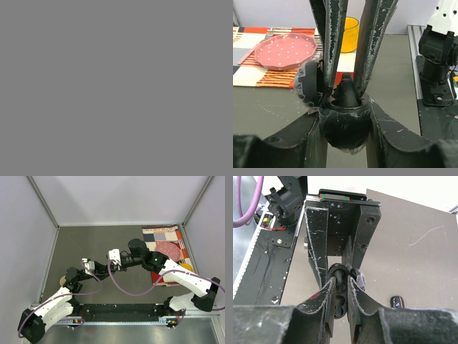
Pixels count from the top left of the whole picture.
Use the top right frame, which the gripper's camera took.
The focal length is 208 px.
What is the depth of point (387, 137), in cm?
7.6
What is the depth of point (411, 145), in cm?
6.8
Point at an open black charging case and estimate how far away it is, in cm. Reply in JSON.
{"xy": [342, 136], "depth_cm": 9.2}
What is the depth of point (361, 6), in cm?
77.1
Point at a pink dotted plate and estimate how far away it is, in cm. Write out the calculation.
Location: (285, 50)
Edges: (254, 58), (316, 45)
Apparent size = √((316 − 254)² + (58 − 45)²) = 63 px
Physical size ≈ 19.5 cm
Distance from the camera = focal length × physical size / apparent size = 208 × 19.5 / 63 = 64.4 cm
